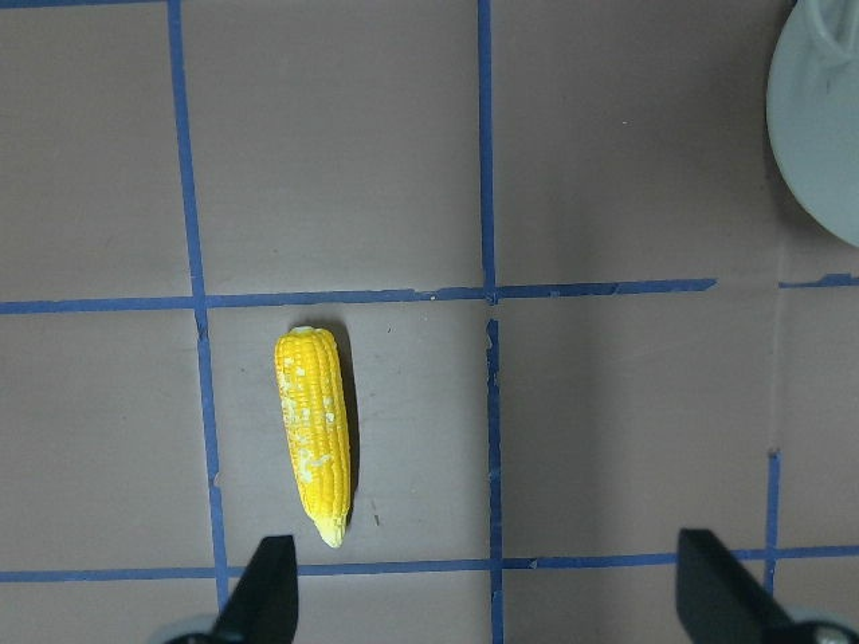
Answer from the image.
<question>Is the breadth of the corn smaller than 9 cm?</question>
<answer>yes</answer>
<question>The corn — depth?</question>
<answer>47.5 cm</answer>
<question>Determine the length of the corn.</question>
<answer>18.6 cm</answer>
